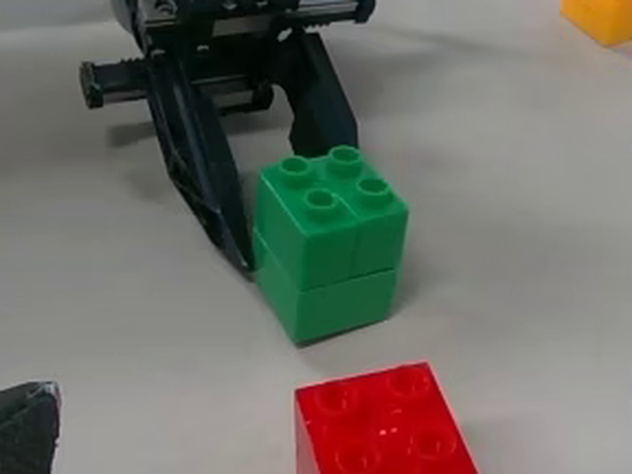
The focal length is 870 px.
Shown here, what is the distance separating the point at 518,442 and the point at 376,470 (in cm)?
6.1

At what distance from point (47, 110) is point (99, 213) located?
0.063m

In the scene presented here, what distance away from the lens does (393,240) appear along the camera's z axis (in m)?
0.228

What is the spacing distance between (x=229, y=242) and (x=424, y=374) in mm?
86

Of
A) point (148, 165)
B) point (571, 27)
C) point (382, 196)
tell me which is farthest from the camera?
point (571, 27)

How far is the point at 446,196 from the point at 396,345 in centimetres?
6.6

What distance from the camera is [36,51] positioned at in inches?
13.79

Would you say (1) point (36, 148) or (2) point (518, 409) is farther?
(1) point (36, 148)

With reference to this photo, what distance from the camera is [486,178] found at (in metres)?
0.295

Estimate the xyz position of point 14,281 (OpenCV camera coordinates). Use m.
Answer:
(-0.090, 0.014, 0.259)

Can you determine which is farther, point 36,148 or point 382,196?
point 36,148

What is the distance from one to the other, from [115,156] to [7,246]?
52 mm

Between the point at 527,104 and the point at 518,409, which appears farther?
the point at 527,104

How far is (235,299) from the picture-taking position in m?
0.254

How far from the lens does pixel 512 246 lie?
0.272m

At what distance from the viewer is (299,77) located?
287 millimetres

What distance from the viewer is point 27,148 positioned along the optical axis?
30.6cm

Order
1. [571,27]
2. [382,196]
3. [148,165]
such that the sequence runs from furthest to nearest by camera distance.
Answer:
[571,27], [148,165], [382,196]

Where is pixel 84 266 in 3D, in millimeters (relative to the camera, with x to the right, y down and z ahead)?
(-70, 9, 264)

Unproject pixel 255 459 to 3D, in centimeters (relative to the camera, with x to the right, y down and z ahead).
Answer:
(-1.5, 5.6, 21.5)

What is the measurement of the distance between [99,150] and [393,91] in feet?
0.358

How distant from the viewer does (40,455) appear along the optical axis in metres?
0.090

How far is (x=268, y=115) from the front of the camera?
320 millimetres
